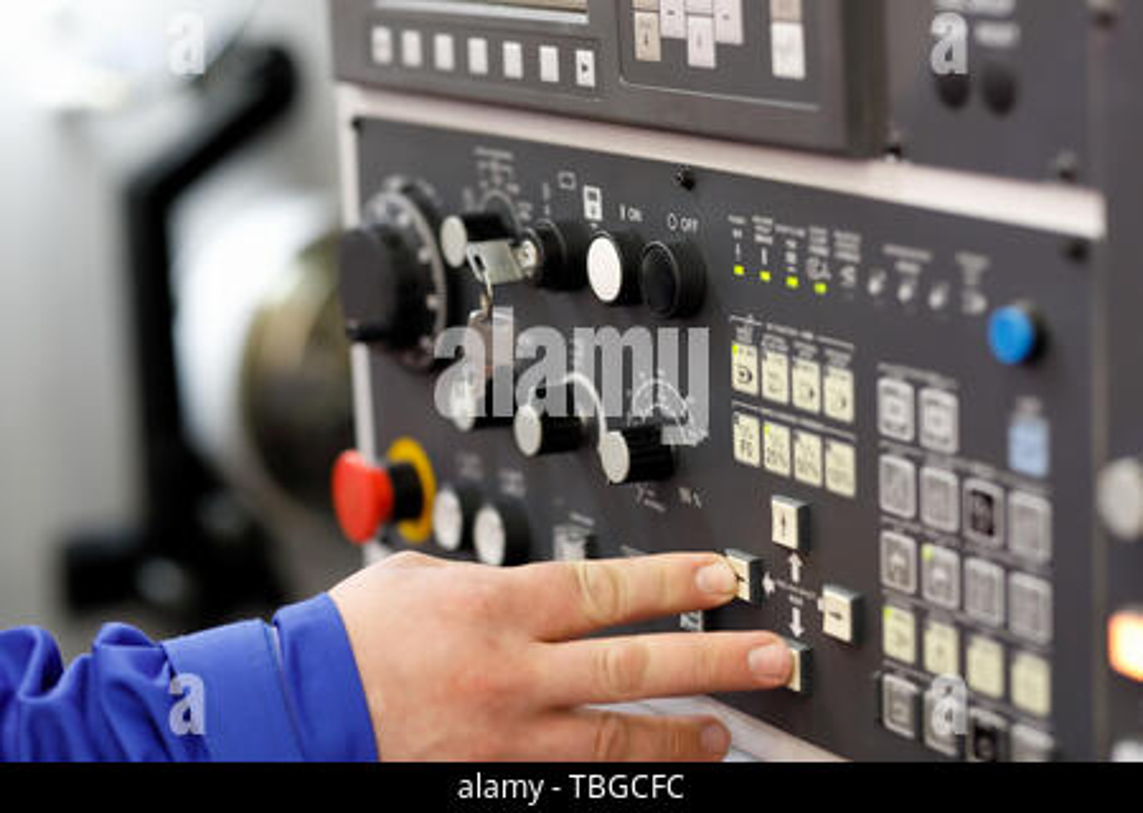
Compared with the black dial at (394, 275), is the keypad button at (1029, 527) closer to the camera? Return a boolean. True
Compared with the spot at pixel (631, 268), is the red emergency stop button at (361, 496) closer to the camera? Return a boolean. False
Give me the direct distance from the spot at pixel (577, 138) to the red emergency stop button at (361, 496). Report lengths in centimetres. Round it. ~23 centimetres.
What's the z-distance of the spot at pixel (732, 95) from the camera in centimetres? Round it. ~98 centimetres.
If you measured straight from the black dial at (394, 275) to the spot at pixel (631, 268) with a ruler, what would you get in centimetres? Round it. ~17 centimetres.
